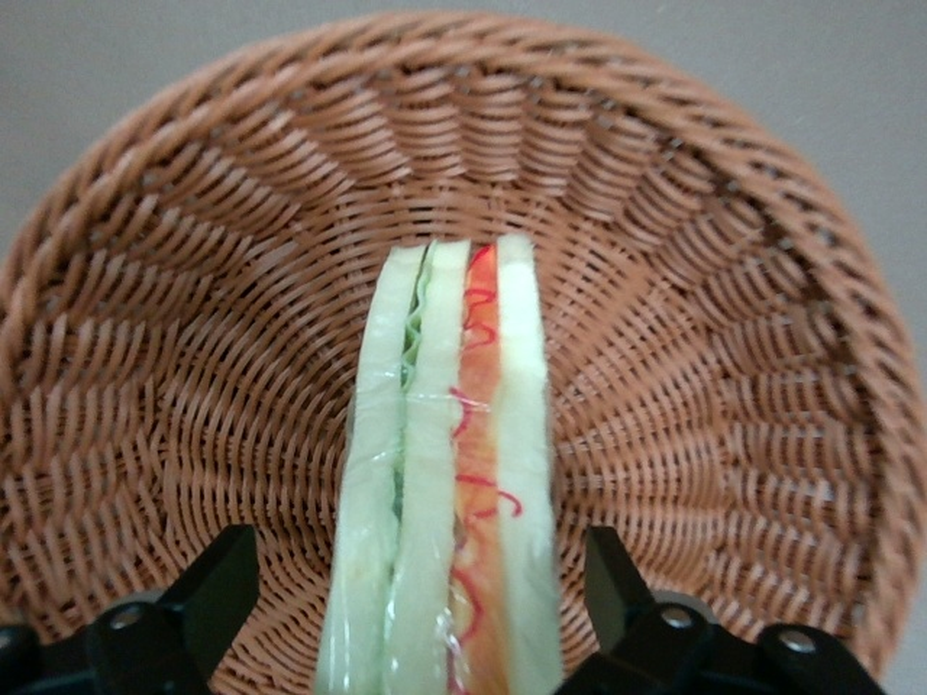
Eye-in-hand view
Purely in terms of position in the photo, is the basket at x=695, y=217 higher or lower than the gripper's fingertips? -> Higher.
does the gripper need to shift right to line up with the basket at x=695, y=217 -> Yes.
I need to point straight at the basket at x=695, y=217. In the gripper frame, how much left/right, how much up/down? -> Right by 0.083 metres and up by 0.092 metres.
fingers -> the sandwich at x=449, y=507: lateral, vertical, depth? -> Right by 0.008 metres, up by 0.024 metres and back by 0.034 metres.
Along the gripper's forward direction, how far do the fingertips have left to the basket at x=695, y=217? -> ~0.024 metres.
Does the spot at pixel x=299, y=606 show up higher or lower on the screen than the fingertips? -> Lower.
